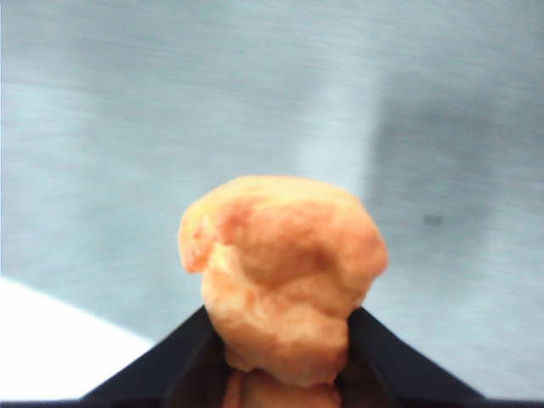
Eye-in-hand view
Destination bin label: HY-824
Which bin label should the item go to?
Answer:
HY-824
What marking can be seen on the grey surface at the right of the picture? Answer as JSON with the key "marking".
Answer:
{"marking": "a small dark spot"}
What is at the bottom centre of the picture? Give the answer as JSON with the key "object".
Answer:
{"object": "a blurry, lumpy orange item with redder patches"}
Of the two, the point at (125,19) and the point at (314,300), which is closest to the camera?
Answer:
the point at (314,300)
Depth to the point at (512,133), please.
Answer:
18.3 centimeters
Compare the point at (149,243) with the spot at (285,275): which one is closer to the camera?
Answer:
the spot at (285,275)
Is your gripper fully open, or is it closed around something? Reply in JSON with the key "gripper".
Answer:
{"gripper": "closed around something"}
